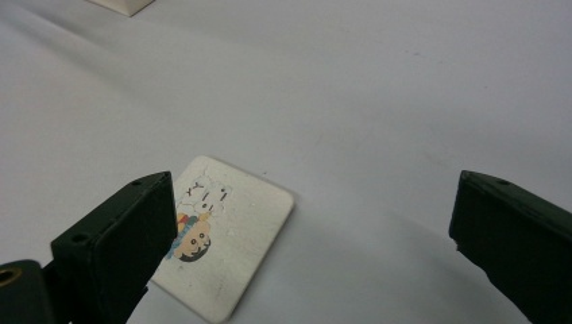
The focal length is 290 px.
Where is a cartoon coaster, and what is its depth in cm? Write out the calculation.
Pixel: (232, 208)
Edge pixels: (175, 296), (246, 174)
Size in pixels = √((246 − 175)² + (296 − 174)²) = 141 px
True size ≈ 5.9 cm
Distance from the camera = focal length × true size ÷ size in pixels = 290 × 5.9 ÷ 141 = 12.1 cm
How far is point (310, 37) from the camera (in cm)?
19.7
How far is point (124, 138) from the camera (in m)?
0.171
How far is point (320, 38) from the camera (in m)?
0.195
